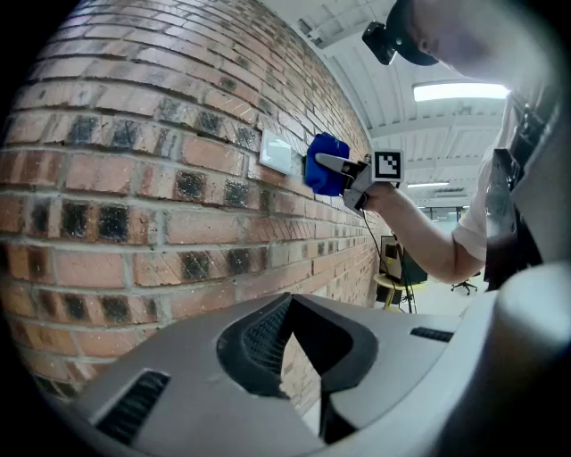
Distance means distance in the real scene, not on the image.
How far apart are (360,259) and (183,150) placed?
1.143m

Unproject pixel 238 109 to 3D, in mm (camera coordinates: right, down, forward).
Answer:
(-106, -262, 231)

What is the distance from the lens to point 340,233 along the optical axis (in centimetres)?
61.0

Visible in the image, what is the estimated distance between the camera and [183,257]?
177 millimetres

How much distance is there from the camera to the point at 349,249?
71.9cm

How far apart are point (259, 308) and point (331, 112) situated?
2.896 ft

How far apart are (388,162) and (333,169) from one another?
110 millimetres

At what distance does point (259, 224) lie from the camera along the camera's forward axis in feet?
0.918

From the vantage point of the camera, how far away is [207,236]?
20.5 centimetres

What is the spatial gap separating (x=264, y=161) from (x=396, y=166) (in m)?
0.267

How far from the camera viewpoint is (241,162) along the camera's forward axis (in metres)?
0.246

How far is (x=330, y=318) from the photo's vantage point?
67 millimetres

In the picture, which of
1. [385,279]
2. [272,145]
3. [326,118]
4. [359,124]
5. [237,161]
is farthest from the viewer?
[385,279]

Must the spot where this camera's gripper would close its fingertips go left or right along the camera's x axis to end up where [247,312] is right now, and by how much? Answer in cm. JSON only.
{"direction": "left", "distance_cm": 3.2}

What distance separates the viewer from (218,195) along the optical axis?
0.711 ft

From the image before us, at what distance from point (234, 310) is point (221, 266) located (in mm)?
169

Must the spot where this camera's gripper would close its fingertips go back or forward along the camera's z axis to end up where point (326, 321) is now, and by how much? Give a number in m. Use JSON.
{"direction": "back", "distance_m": 0.044}

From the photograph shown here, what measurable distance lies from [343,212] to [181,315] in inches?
27.46

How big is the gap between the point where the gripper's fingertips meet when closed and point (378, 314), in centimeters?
6.6

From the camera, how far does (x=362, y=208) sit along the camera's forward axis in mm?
278

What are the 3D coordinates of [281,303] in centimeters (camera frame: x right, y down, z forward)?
(-0.4, 5.4, 8.7)

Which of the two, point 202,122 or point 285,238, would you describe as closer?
point 202,122

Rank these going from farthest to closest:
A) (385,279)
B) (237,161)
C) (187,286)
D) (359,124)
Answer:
(385,279) → (359,124) → (237,161) → (187,286)

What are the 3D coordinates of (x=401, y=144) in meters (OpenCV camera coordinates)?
(2.256, -1.642, 1.906)

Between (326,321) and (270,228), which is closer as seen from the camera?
(326,321)

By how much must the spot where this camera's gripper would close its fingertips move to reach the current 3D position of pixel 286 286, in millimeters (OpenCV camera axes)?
(-8, 106, 235)
